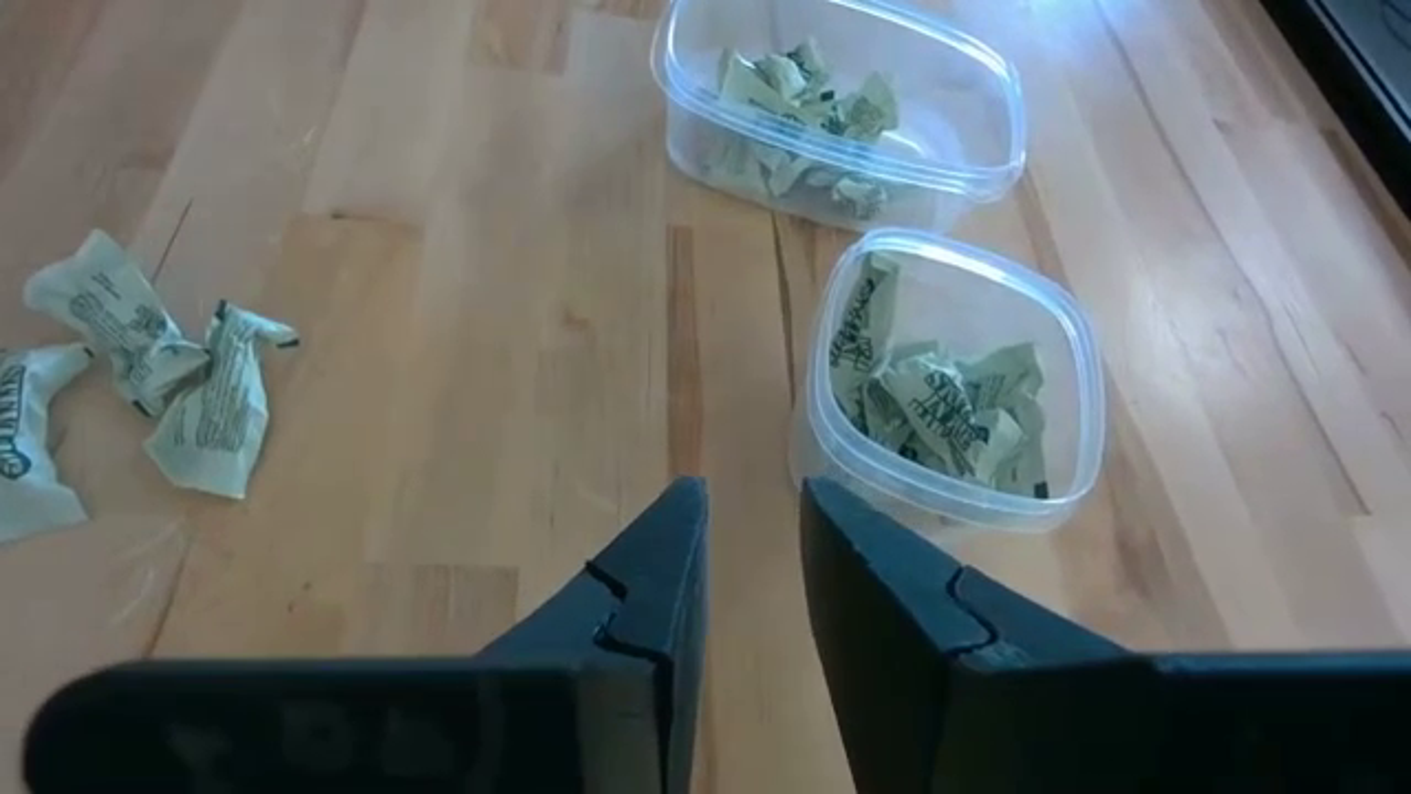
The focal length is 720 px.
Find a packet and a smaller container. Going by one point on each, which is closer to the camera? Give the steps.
Packet: pixel (40, 506), depth ≈ 18.4 cm
Smaller container: pixel (977, 305), depth ≈ 22.4 cm
Comparison: 18.4 < 22.4
Answer: packet
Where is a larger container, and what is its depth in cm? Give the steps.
Pixel: (942, 67)
Edge pixels: (669, 115), (1024, 115)
Size in the image = 1024 - 669 = 355 px
Physical size ≈ 14.1 cm
Distance from the camera = focal length * physical size / size in the image = 720 * 14.1 / 355 = 28.6 cm
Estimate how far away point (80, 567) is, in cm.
18.4
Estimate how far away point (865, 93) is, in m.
0.30
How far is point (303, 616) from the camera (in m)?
0.19
